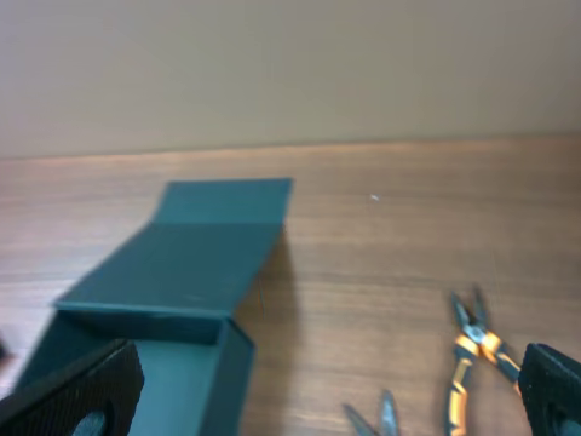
If the column index for the orange-black pliers @ (x=478, y=340) were accidentally copied from the lid @ (x=183, y=268), would it be too large or too small, with columns numbered left to right?
[A] too small [B] too large
A
Suppose a straight sweep across the picture passes the orange-black pliers @ (x=478, y=340) and then the lid @ (x=183, y=268). Does it end on the right or left side?
[A] right [B] left
B
If the photo is rotated 90 degrees clockwise, which ends up farther left: the orange-black pliers @ (x=478, y=340) or the lid @ (x=183, y=268)?
[A] the orange-black pliers [B] the lid
A
